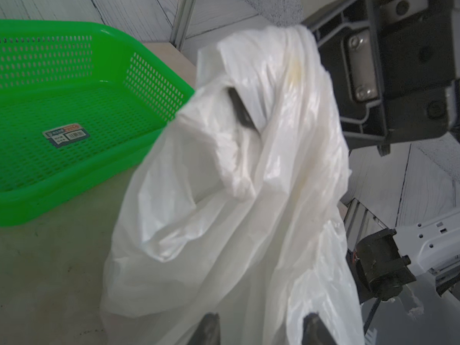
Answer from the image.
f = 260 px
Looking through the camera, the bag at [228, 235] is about 9.5 centimetres away.
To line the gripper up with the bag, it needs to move 0.9 centimetres to the left.
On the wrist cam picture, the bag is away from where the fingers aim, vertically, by 2.6 centimetres up.
